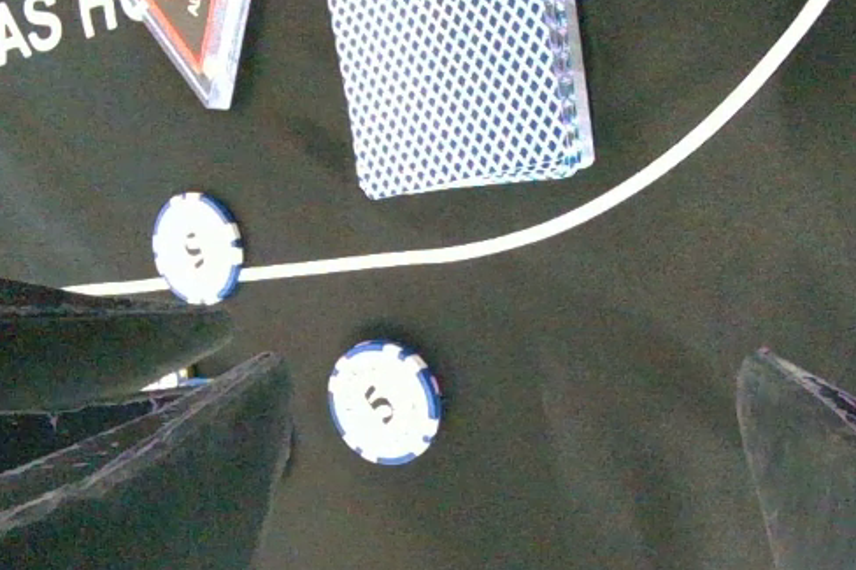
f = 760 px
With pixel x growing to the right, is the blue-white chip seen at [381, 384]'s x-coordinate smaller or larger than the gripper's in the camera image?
smaller
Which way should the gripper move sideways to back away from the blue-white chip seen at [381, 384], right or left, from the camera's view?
right
